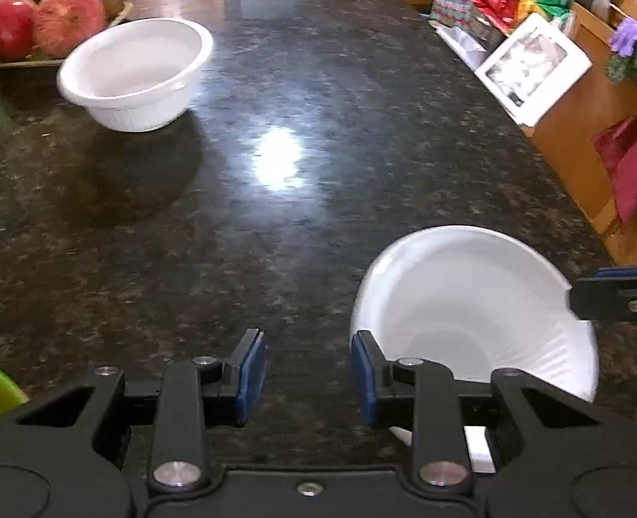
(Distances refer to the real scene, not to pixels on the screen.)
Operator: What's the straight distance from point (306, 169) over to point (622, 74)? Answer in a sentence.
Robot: The distance of point (306, 169) from point (622, 74) is about 139.9 centimeters.
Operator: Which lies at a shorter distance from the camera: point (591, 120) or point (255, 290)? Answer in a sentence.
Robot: In the depth comparison of point (591, 120) and point (255, 290), the closer one is point (255, 290).
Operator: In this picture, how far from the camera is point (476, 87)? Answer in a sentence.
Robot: The distance between the lens and point (476, 87) is 44.5 centimeters.
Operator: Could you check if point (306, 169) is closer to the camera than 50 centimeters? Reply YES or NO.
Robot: YES
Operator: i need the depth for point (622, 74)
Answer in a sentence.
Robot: The camera sees point (622, 74) at a depth of 114.8 centimeters.
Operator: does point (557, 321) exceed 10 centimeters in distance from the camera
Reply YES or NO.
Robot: YES
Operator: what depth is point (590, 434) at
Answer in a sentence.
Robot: Seen from the camera, point (590, 434) lies at a depth of 6.3 centimeters.
